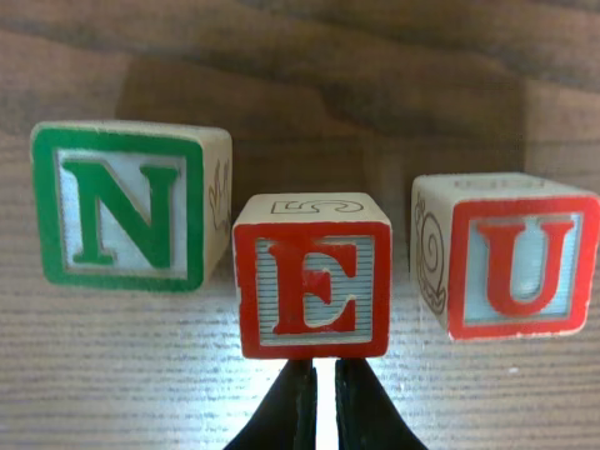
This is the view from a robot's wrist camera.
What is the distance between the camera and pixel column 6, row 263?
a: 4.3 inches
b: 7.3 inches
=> a
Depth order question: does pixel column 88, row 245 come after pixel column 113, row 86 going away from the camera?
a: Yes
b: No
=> b
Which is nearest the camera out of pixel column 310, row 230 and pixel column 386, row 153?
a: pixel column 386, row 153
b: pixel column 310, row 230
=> b
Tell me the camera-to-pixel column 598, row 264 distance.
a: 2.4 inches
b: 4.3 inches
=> b
